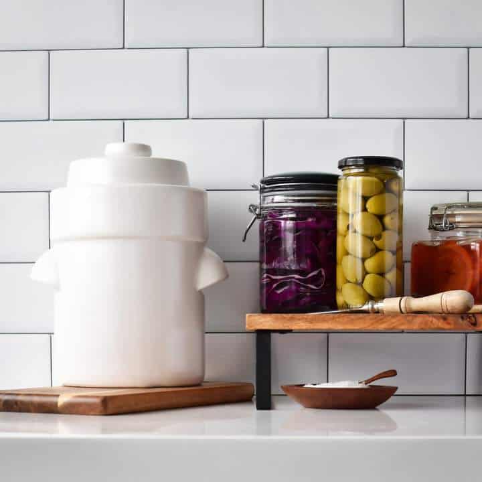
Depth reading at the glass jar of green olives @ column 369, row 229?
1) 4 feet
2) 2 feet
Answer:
1)
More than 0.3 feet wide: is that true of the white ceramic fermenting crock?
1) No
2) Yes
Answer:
2)
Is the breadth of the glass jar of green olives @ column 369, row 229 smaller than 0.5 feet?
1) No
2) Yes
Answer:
2)
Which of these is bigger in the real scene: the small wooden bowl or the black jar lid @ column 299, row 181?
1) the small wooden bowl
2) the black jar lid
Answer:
1)
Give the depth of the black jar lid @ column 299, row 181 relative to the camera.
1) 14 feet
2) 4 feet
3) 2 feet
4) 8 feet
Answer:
2)
